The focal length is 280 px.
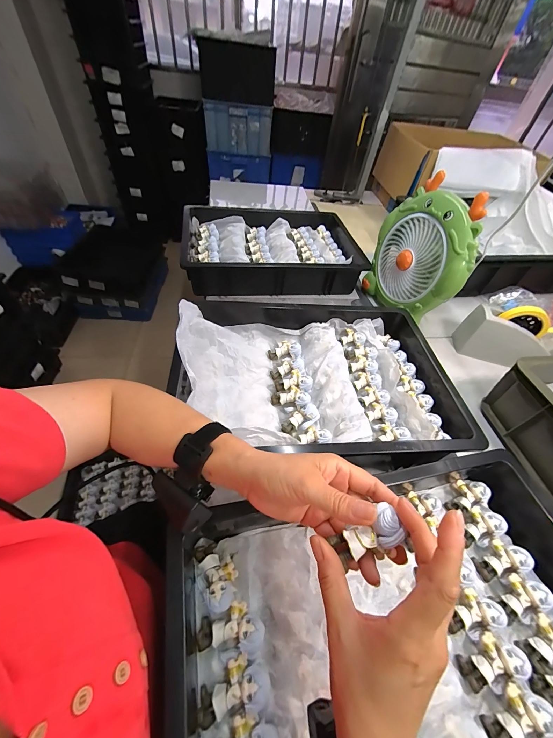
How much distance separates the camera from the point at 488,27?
1.439m

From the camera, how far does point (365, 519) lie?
20.1 cm

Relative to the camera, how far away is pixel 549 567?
340mm

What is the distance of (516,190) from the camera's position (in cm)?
87.2

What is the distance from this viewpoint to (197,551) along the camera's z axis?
0.305m

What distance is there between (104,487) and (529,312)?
4.222 feet

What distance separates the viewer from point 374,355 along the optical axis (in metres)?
0.524

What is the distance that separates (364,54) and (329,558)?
2089 millimetres

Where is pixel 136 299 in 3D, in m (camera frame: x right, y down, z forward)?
(-0.971, -0.481, 1.949)

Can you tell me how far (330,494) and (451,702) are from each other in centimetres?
25.6

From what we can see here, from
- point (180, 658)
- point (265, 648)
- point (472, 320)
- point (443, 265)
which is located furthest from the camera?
point (472, 320)

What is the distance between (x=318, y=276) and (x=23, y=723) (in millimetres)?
692

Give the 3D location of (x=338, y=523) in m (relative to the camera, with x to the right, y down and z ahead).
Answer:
(0.054, 0.135, 0.243)

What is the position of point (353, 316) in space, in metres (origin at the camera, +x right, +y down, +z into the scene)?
(0.152, -0.103, 0.551)

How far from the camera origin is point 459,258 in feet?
1.658

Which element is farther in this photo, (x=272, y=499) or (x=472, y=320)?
(x=472, y=320)

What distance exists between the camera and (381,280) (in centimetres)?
67.8

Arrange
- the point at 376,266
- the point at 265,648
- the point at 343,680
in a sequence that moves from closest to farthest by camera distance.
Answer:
the point at 343,680, the point at 265,648, the point at 376,266

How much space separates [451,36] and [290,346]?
207.7 cm

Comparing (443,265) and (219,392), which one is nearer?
(219,392)

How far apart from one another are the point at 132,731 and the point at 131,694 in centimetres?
1.7

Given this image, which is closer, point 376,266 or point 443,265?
point 443,265

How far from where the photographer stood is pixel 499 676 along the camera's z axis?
0.276 meters
